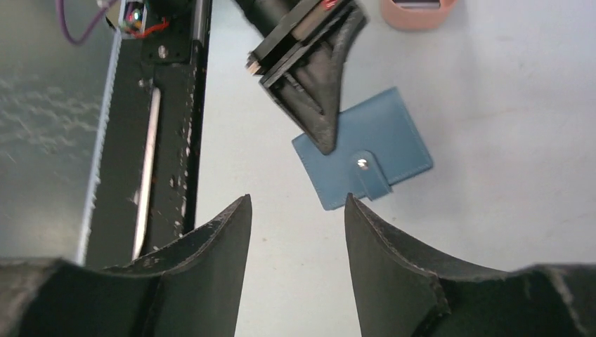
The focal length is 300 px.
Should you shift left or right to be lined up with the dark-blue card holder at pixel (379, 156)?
Right.
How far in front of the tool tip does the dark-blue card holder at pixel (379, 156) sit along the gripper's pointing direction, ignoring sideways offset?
86 millimeters.
